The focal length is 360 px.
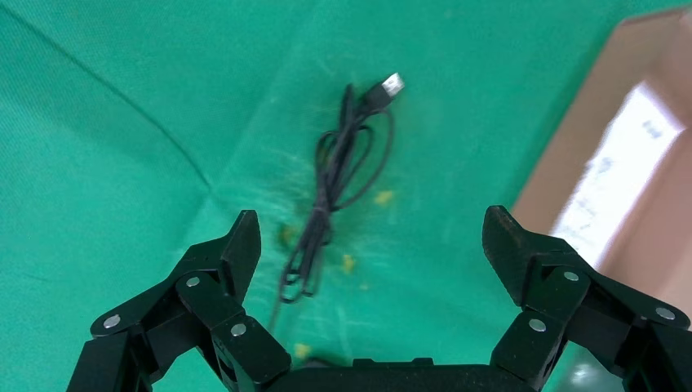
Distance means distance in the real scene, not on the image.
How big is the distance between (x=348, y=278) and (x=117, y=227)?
0.160 metres

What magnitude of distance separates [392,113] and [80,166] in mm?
200

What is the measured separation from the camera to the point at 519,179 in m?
0.322

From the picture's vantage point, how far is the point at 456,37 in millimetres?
268

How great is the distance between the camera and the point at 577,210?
0.348 m

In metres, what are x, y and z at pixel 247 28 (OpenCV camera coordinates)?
(-0.061, -0.104, 0.215)

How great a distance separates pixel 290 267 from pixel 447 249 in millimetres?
139

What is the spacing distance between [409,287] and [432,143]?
0.122m

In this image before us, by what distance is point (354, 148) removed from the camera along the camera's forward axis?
9.97 inches

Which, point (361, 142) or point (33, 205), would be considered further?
point (361, 142)

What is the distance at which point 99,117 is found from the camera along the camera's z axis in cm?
19.7

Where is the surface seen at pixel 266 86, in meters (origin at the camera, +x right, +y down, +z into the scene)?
(-0.052, -0.072, 0.226)

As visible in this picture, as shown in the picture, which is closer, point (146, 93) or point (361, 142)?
point (146, 93)

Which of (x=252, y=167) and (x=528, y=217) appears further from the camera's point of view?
(x=528, y=217)

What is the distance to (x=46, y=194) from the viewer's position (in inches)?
7.73

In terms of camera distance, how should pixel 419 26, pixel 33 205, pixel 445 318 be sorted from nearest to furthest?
pixel 33 205 < pixel 419 26 < pixel 445 318

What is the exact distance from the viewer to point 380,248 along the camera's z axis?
28.4 centimetres

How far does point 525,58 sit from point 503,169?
94 mm

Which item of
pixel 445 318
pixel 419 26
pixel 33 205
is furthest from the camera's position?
pixel 445 318

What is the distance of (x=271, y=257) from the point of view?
25.2 centimetres

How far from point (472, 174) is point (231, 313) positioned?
0.259 metres

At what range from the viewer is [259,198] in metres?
0.240

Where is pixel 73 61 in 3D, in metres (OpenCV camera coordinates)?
(-0.146, -0.074, 0.187)
